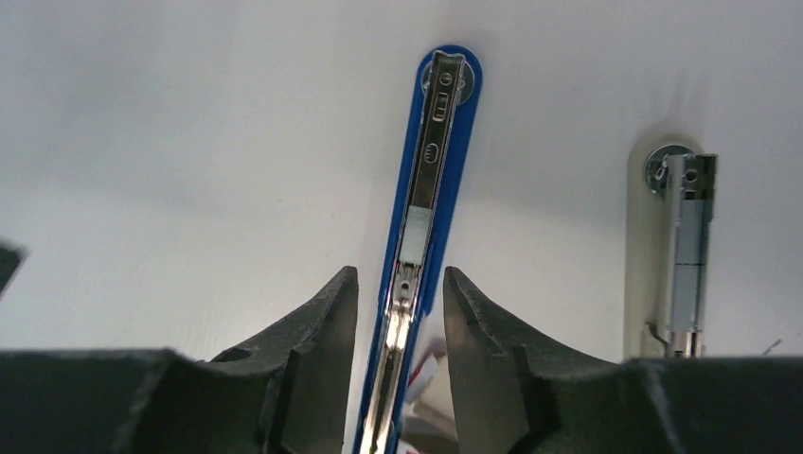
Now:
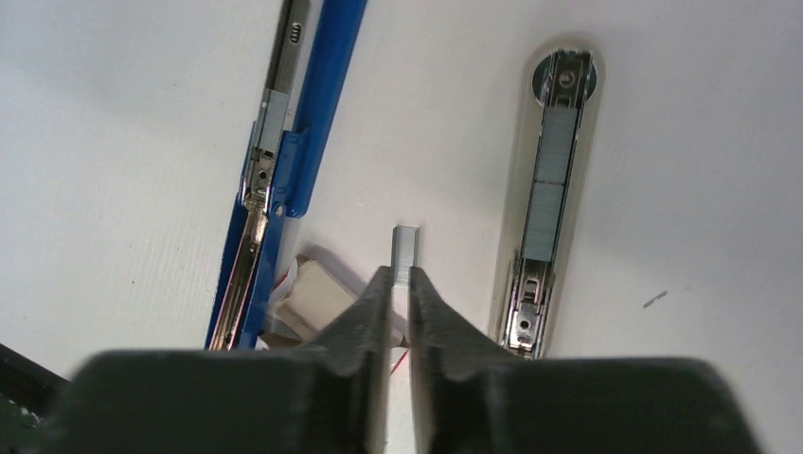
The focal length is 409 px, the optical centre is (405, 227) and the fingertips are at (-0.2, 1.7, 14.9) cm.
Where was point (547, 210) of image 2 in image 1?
[686, 286]
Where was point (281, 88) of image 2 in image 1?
[420, 203]
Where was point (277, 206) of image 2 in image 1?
[417, 311]
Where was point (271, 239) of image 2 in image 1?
[411, 343]
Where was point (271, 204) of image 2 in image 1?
[415, 311]
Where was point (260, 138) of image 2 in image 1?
[399, 253]
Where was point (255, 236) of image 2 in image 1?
[395, 343]
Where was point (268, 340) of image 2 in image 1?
[411, 441]
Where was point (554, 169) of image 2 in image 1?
[688, 252]
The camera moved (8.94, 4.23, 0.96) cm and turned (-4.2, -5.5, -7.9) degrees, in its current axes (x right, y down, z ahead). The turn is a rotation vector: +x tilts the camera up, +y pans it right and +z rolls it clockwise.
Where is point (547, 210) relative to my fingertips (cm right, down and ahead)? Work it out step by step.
Same point in image 1: (686, 286)
Lens distortion: small
With the camera's turn undone = (686, 286) rotated by (4.2, 5.5, 7.9) degrees = (734, 302)
Shift in x = 734 - 547 = 187 px
Pixels from centre = 734 - 405 = 329 px
Depth = (focal length * move right - pixels from centre * move ahead) / shift = (409 * 8.94 - 329 * 0.96) / 187 = (3656.46 - 315.84) / 187 = 3340.62 / 187 = 17.9 cm
Right of the camera = (x - centre x) * depth / focal length = (547 - 405) * 17.9 / 409 = 6.2 cm
Down from the camera = (y - centre y) * depth / focal length = (210 - 227) * 17.9 / 409 = -0.7 cm
From the fingertips = (right, down, depth) - fingertips = (6.2, -0.7, 17.9) - (-0.2, 1.7, 14.9) = (6.4, -2.4, 3.0) cm
Between the fingers? no
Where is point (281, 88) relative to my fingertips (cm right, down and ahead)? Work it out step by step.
Same point in image 1: (420, 203)
Lens distortion: small
With the camera's turn undone = (420, 203) rotated by (4.2, 5.5, 7.9) degrees = (465, 178)
Shift in x = 465 - 281 = 184 px
Pixels from centre = 465 - 405 = 60 px
Depth = (focal length * move right - pixels from centre * move ahead) / shift = (409 * 8.94 - 60 * 0.96) / 184 = (3656.46 - 57.6) / 184 = 3598.86 / 184 = 19.6 cm
Right of the camera = (x - centre x) * depth / focal length = (281 - 405) * 19.6 / 409 = -5.9 cm
Down from the camera = (y - centre y) * depth / focal length = (88 - 227) * 19.6 / 409 = -6.7 cm
From the fingertips = (right, down, depth) - fingertips = (-5.9, -6.7, 19.6) - (-0.2, 1.7, 14.9) = (-5.7, -8.4, 4.7) cm
Between the fingers? no
